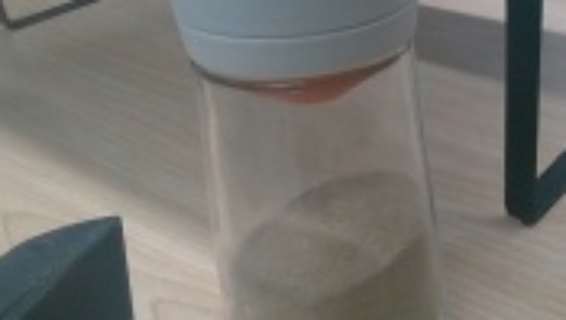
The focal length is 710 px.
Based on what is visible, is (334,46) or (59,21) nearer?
(334,46)

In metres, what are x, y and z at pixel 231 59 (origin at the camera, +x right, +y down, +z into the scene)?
(-0.010, -0.020, 0.145)

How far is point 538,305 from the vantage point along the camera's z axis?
20.8 cm

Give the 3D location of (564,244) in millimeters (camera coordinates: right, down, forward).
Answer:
(98, 29, 231)

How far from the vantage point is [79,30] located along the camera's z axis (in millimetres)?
477

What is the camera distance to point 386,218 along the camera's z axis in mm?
165

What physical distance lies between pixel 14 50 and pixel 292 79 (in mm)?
357

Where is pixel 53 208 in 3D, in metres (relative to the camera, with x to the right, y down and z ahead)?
(-0.088, 0.020, 0.294)

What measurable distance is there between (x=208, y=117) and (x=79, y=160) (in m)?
0.18

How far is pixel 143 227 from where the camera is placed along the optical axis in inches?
10.76

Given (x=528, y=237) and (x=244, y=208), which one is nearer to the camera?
(x=244, y=208)

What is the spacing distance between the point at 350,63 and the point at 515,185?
11.9 cm

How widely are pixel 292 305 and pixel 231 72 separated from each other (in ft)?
0.20

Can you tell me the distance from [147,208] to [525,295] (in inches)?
5.85

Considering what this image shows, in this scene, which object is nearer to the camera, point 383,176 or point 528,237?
point 383,176

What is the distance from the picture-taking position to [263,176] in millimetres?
159

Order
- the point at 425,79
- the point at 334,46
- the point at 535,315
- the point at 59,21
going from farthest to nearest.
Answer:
the point at 59,21 > the point at 425,79 > the point at 535,315 > the point at 334,46

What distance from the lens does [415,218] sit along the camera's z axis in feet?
0.56

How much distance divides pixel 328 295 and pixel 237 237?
0.085 feet

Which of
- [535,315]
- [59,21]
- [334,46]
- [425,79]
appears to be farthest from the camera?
[59,21]

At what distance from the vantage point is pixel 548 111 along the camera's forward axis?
1.012 ft

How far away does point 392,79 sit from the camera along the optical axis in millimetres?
153

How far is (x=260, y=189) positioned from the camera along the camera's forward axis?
6.35 inches
